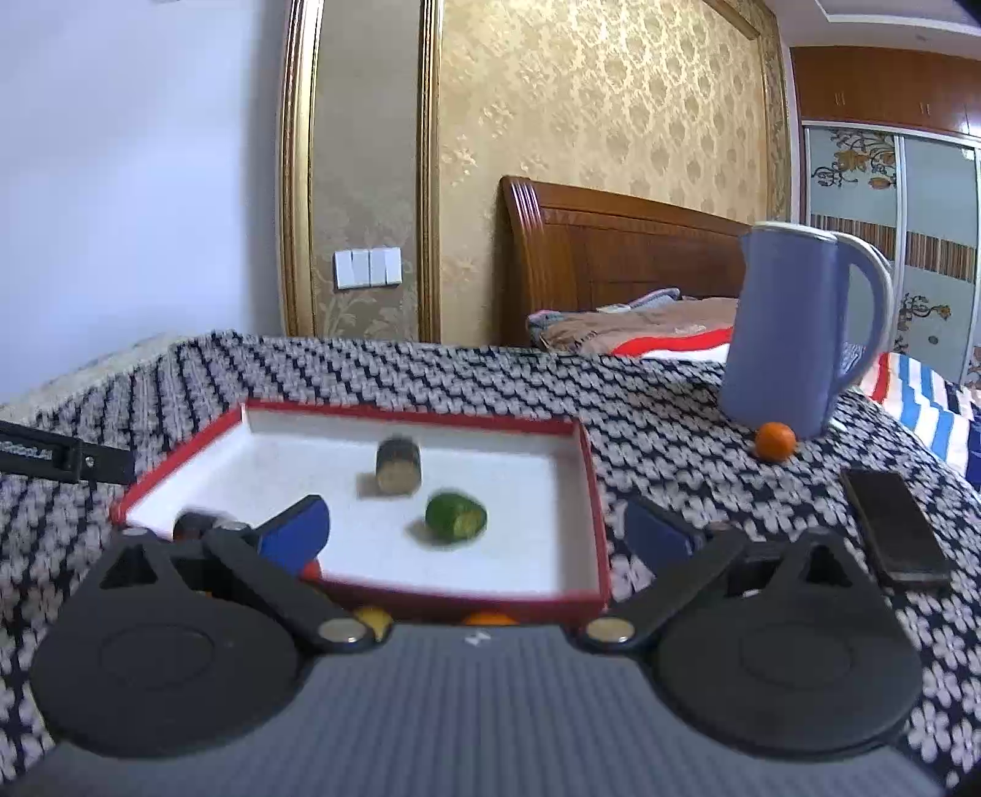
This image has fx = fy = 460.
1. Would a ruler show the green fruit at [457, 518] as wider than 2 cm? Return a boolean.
true
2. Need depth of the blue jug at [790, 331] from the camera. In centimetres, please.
40.5 cm
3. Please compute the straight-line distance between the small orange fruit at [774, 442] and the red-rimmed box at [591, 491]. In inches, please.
8.7 in
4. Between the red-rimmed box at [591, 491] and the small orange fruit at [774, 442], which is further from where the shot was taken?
the small orange fruit
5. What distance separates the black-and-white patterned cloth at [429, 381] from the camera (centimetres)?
57.4 cm
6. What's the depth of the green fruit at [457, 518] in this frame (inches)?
10.8 in
